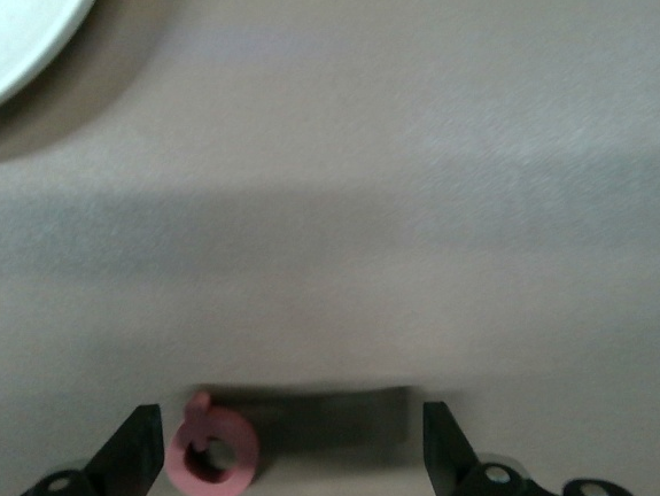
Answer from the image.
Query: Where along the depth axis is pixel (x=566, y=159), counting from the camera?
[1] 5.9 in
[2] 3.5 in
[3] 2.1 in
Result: 1
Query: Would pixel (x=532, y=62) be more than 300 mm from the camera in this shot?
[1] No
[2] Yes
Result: 1
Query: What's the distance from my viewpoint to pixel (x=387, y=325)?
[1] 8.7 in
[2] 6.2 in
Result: 2
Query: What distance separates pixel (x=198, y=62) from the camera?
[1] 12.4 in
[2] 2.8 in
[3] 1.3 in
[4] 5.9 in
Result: 4
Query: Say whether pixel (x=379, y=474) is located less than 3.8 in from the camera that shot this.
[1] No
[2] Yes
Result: 1
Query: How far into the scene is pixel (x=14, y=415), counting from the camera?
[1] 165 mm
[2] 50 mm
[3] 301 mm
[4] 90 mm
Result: 1
